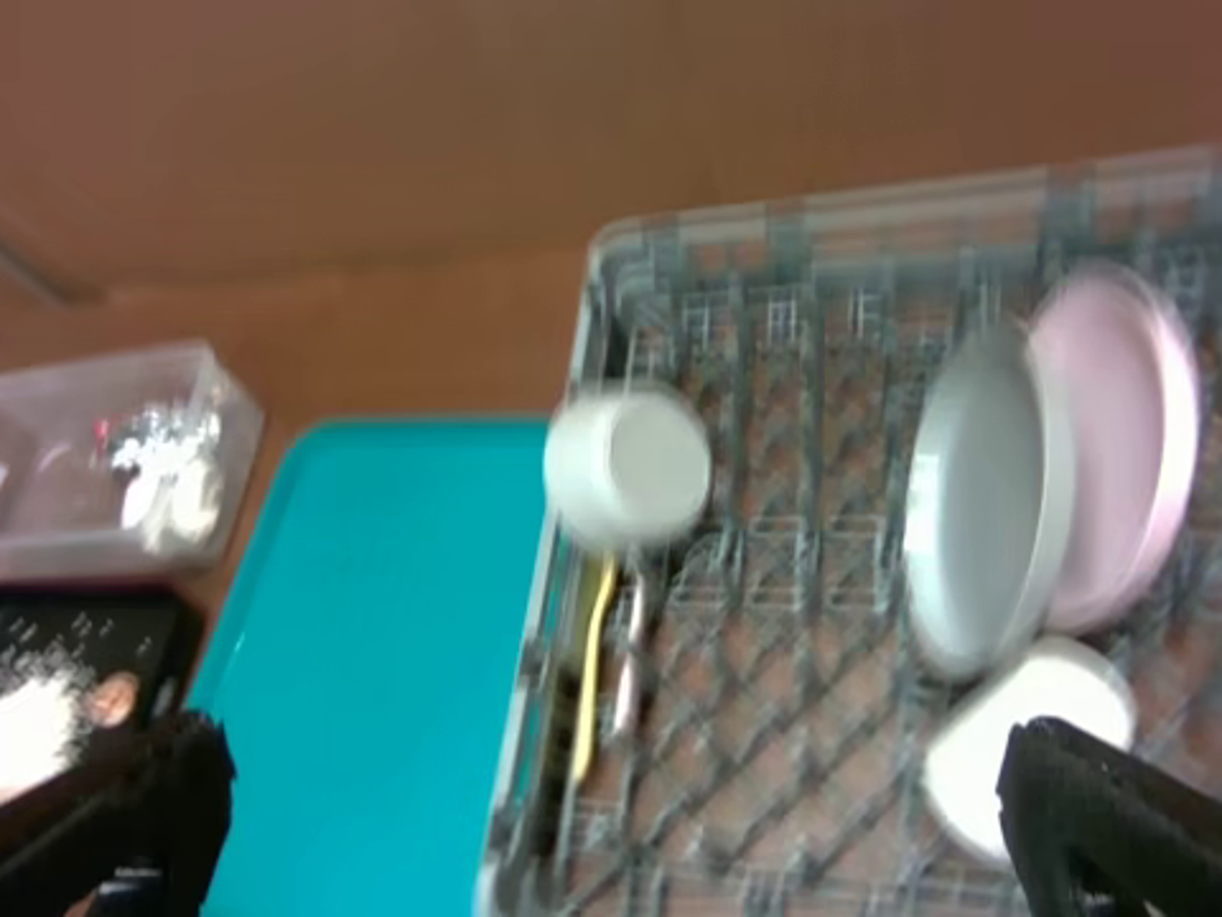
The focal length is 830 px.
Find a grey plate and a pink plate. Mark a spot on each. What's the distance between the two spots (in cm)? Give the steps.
Grey plate: pixel (991, 469), depth ≈ 46.3 cm
Pink plate: pixel (1111, 340), depth ≈ 43.1 cm
Difference in the image plane ≈ 8.5 cm
Depth difference = 46.3 - 43.1 = 3.2 cm
Distance = √(difference in the image plane² + depth difference²) = √(8.5² + 3.2²) = 9.1 cm
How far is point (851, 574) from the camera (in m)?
0.553
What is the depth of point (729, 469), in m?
0.617
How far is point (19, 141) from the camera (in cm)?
82.5
